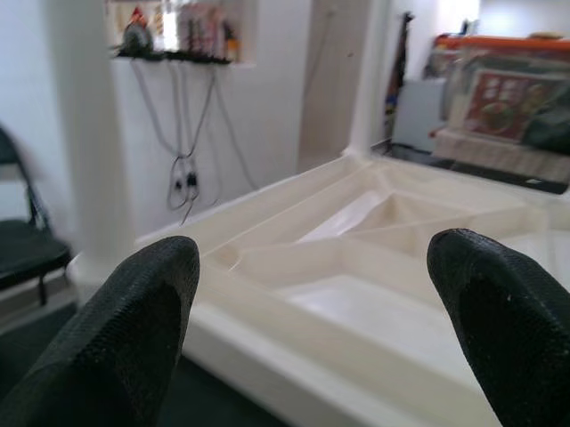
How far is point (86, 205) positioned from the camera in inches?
8.27

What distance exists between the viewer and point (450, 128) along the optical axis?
111.8cm

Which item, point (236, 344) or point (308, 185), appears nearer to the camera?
point (236, 344)

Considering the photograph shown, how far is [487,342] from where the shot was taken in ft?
0.24

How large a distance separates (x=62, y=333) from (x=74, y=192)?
6.58 inches

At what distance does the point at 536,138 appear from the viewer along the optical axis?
37.99 inches

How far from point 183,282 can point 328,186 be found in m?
0.43

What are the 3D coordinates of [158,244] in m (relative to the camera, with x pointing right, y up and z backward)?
(-0.032, -0.009, -0.089)

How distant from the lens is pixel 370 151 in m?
0.61

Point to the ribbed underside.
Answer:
(373, 267)

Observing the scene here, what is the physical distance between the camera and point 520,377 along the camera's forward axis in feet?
0.21

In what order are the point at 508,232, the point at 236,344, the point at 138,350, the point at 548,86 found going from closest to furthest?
the point at 138,350 < the point at 236,344 < the point at 508,232 < the point at 548,86

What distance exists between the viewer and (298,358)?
0.21 m

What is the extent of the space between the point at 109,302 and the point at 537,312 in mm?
76

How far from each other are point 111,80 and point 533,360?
224 millimetres

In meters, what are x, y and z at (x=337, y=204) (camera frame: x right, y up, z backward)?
(0.066, 0.007, -0.466)

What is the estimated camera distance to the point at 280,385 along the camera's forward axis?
0.669 feet

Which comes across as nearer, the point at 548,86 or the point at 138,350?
the point at 138,350
